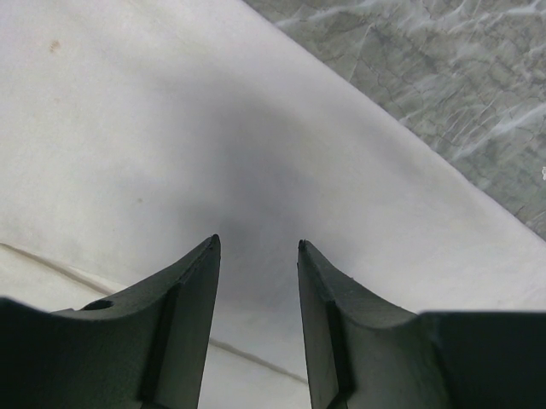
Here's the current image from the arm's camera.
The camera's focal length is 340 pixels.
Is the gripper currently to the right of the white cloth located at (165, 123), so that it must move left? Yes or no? yes
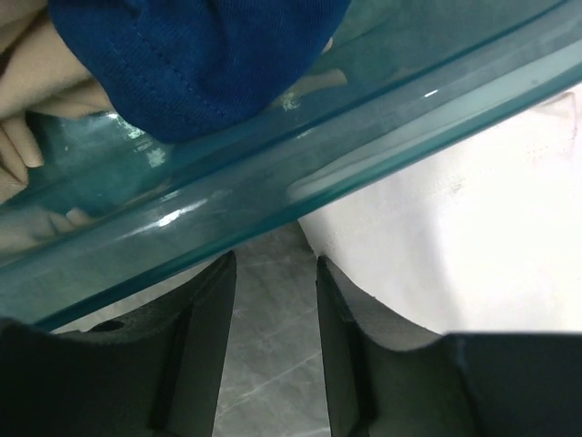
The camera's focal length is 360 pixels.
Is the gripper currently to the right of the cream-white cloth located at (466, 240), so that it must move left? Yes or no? no
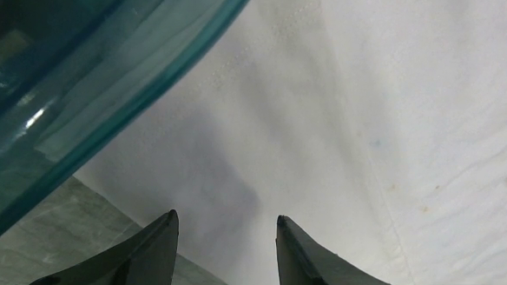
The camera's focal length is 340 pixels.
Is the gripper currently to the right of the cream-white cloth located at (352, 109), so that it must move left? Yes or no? no
